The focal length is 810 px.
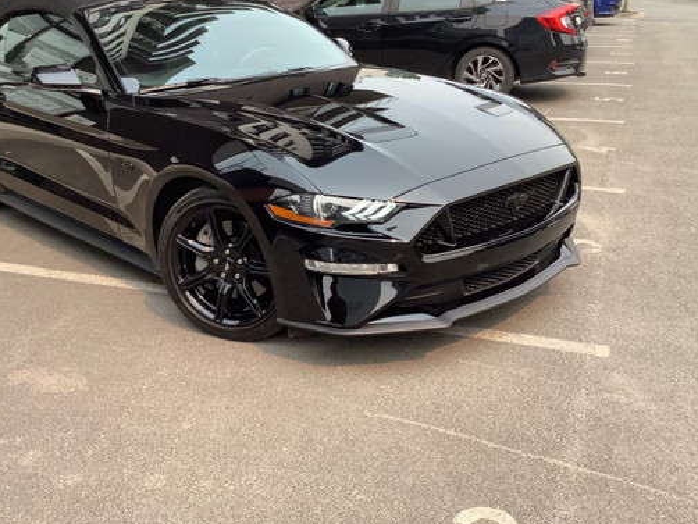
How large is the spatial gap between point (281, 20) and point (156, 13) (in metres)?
0.91

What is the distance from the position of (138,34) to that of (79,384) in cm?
203

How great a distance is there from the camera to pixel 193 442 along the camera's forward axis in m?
3.08

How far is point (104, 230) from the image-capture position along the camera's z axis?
4478 mm

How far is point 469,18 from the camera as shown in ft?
30.1

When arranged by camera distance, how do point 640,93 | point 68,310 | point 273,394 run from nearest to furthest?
point 273,394
point 68,310
point 640,93

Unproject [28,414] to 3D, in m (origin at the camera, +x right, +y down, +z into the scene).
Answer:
(-1.32, 0.63, 3.27)

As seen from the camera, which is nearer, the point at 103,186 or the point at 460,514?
the point at 460,514

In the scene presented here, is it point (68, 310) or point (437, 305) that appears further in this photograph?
point (68, 310)

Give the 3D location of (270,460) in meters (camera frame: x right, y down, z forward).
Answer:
(-0.29, 0.74, 2.97)

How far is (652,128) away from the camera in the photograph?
8590mm

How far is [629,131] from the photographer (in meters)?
8.47

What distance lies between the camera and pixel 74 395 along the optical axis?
3.42 meters

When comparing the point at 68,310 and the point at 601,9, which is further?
the point at 601,9

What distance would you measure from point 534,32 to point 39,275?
631 centimetres

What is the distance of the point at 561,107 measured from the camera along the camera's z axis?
981 cm

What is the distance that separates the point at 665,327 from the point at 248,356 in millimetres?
2044

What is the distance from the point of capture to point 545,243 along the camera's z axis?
12.8 feet

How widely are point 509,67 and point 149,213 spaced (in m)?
6.15

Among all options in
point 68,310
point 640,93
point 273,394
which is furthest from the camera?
point 640,93

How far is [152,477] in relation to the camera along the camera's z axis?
287cm

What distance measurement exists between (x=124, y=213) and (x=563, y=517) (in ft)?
8.83

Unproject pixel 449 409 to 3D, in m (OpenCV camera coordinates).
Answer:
(0.41, 0.60, 3.30)
